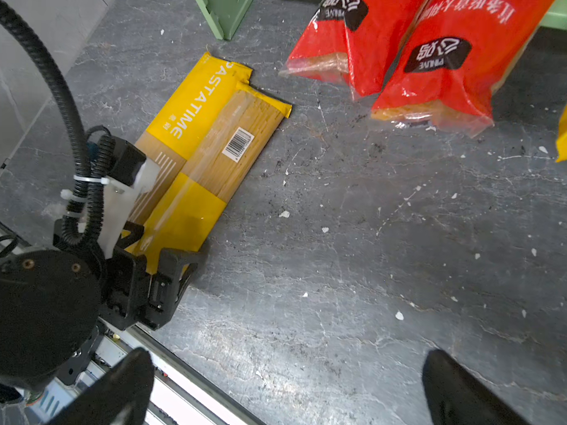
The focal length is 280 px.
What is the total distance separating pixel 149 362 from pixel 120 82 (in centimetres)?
49.5

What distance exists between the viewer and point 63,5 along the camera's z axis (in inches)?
19.84

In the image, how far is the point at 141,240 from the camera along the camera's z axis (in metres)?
0.34

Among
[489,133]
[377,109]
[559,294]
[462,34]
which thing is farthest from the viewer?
[489,133]

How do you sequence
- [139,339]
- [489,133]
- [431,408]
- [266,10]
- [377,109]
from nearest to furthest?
[431,408] < [377,109] < [489,133] < [139,339] < [266,10]

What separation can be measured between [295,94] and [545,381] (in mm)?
384

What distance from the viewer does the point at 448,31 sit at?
0.17 meters

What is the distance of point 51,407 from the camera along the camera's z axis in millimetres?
346

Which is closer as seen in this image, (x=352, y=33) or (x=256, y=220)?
(x=352, y=33)

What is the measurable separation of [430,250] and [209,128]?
0.30 metres

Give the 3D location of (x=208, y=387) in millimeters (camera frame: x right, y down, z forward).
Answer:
(-82, 181, 318)

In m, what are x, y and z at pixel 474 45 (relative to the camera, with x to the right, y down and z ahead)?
(0.115, -0.093, 0.160)

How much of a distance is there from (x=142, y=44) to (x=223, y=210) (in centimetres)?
33.0

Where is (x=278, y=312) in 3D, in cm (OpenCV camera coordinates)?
(-0.5, 10.2, 31.3)

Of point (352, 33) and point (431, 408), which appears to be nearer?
point (431, 408)

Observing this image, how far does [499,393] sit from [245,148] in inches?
13.54

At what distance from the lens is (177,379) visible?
0.32 m

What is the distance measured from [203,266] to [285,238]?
0.354ft

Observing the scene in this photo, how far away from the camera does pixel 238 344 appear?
1.035 ft

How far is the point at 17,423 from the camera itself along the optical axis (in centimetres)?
35.1

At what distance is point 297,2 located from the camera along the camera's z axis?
0.41 metres

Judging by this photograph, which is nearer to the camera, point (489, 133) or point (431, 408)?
point (431, 408)

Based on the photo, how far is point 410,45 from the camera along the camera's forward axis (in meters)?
0.19
